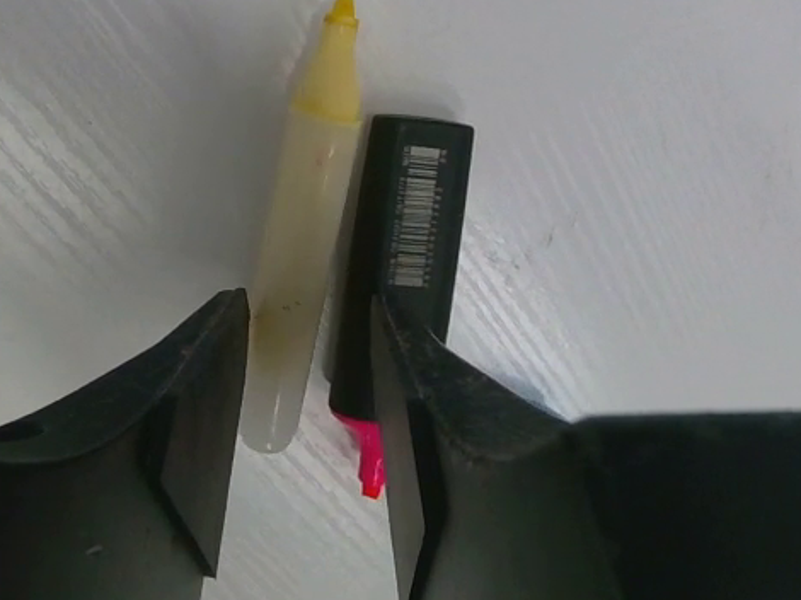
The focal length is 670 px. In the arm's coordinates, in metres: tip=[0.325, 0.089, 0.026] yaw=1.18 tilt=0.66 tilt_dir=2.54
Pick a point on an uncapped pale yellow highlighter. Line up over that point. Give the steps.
Uncapped pale yellow highlighter: at (295, 241)
Spot straight below the gripper: (305, 300)
Error right in the picture ≈ -0.002 m
Error up in the picture ≈ 0.013 m
Picture right, in the arm's axes = (cos(yaw), sin(yaw)) = (cos(1.18), sin(1.18)) = (0.381, 0.925)
Picture up, in the arm's axes = (-sin(yaw), cos(yaw)) = (-0.925, 0.381)
Move = error right · picture right + error up · picture up = -0.002 · (0.381, 0.925) + 0.013 · (-0.925, 0.381) = (-0.013, 0.003) m
New position = tip + move = (0.325, 0.089) + (-0.013, 0.003) = (0.312, 0.092) m
Distance to move = √((-0.013)² + 0.003²) = 0.013 m
Lined up before moving (within 0.02 m)? 0.013 < 0.02, so yes
